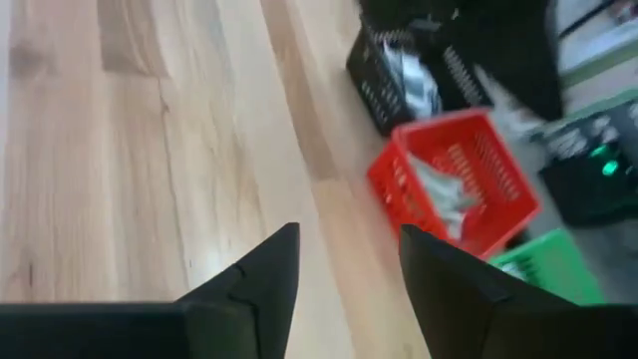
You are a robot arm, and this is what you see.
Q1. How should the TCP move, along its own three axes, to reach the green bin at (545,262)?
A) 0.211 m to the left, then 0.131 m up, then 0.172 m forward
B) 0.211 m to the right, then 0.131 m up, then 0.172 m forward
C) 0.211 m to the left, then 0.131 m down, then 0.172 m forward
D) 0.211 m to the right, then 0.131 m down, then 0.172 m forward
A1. D)

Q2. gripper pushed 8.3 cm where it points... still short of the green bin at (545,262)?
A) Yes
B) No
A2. A)

